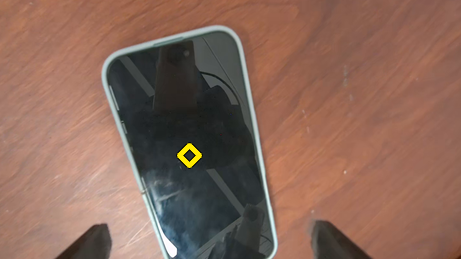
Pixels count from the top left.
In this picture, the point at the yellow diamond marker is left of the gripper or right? left
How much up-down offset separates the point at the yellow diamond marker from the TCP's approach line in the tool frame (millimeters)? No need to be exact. up 4 millimeters
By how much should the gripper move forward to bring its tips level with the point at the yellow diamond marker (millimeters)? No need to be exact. 42 millimeters
